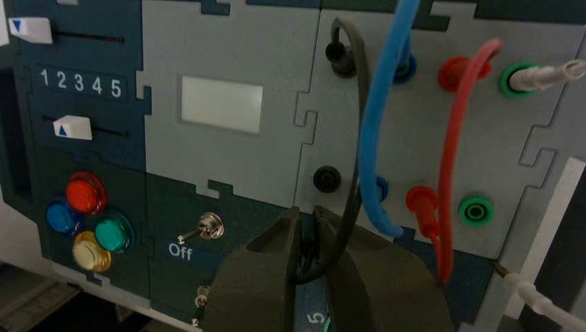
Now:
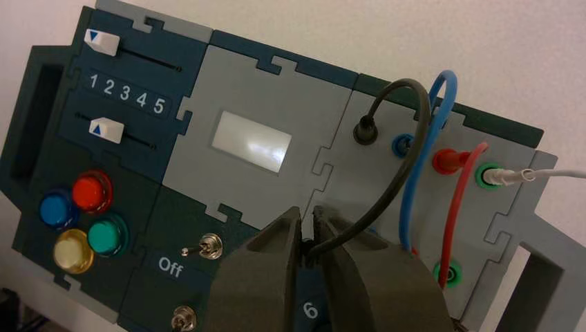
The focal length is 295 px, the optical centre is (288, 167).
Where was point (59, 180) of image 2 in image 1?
[54, 187]
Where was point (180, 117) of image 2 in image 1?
[140, 96]
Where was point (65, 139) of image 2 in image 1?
[44, 146]
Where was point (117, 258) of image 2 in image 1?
[131, 251]
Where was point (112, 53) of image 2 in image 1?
[49, 40]
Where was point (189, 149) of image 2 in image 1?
[161, 129]
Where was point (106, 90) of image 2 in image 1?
[60, 84]
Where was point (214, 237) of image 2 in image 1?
[211, 216]
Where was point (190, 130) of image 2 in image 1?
[155, 107]
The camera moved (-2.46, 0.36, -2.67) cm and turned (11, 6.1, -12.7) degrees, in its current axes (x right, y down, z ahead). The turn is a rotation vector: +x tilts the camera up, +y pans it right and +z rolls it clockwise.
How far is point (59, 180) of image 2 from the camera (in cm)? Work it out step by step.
Match in image 1: (54, 187)
Lens distortion: small
Without the rotation = (54, 187) rotated by (-11, -6.1, 12.7) degrees = (-11, 187)
Parallax in x = -11 - 59 = -70 px
Pixels from centre = -11 - 288 = -299 px
Depth = (focal length * move right - pixels from centre * move ahead) / parallax = (295 * (-2.46) - (-299) * (-2.67)) / (-70) = (-725.7 - 798.33) / (-70) = -1524.03 / (-70) = 21.8 cm
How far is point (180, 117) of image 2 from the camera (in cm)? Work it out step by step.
Match in image 1: (140, 96)
Lens distortion: small
Without the rotation = (140, 96) rotated by (-11, -6.1, 12.7) degrees = (119, 117)
Parallax in x = 119 - 180 = -61 px
Pixels from centre = 119 - 288 = -169 px
Depth = (focal length * move right - pixels from centre * move ahead) / parallax = (295 * (-2.46) - (-169) * (-2.67)) / (-61) = (-725.7 - 451.23) / (-61) = -1176.93 / (-61) = 19.3 cm
